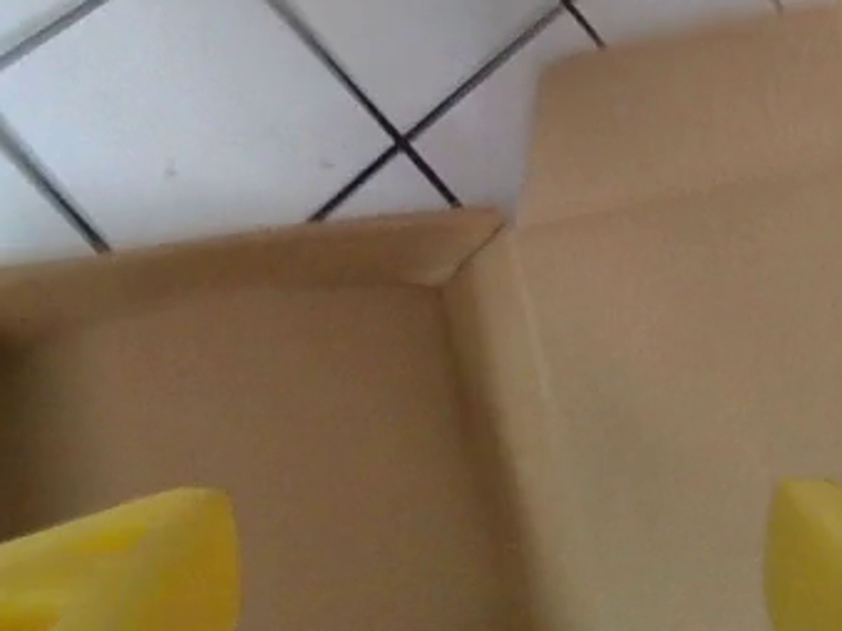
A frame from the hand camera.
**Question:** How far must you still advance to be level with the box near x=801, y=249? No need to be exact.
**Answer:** 0.17 meters

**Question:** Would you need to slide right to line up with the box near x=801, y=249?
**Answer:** yes

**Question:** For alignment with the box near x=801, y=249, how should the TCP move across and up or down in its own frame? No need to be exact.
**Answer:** right: 0.09 meters / down: 0.07 meters

